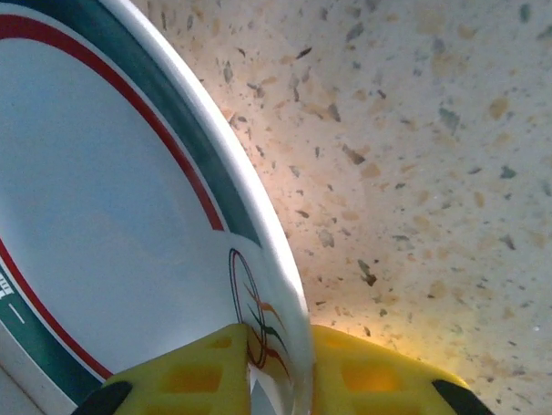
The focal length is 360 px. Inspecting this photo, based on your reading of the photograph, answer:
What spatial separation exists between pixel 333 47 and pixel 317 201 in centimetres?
3.0

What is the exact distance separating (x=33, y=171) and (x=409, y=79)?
0.390 feet

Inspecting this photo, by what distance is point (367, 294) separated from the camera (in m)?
0.078

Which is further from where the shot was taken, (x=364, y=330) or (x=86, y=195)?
(x=86, y=195)

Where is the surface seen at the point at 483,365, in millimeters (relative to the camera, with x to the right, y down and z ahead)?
(42, 32, 71)

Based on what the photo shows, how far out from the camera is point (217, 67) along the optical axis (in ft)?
0.245

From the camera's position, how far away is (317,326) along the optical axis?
8.7 cm

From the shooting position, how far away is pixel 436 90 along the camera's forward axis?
0.056 m

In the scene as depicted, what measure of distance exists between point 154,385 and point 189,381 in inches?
0.41

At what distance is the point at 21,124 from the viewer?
10.8cm

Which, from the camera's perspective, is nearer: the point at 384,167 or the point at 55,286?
the point at 384,167

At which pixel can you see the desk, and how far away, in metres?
[419, 125], 0.059 metres

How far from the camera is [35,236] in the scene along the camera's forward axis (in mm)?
136

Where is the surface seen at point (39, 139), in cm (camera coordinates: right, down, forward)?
(-7.2, -2.1, 10.7)

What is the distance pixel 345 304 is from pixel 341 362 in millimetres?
16

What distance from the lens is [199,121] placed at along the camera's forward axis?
63 mm

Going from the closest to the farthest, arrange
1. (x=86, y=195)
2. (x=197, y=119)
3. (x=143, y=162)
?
(x=197, y=119) < (x=143, y=162) < (x=86, y=195)

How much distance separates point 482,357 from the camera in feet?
0.232
